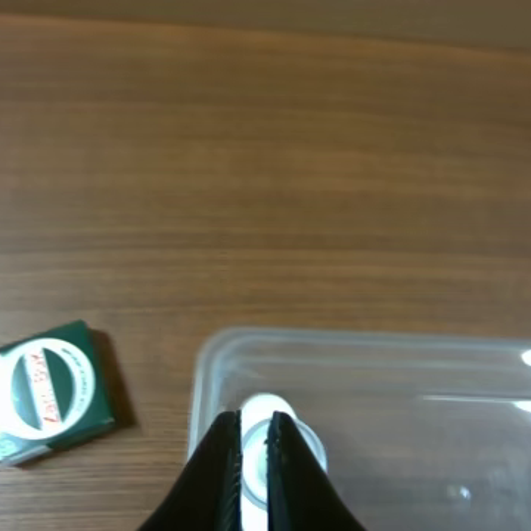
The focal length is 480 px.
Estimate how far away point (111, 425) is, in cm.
27.1
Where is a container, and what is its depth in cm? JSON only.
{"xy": [488, 434], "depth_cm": 30.4}
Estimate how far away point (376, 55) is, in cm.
44.7
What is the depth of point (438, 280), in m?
0.35
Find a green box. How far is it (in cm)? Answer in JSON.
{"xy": [46, 404], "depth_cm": 26.4}
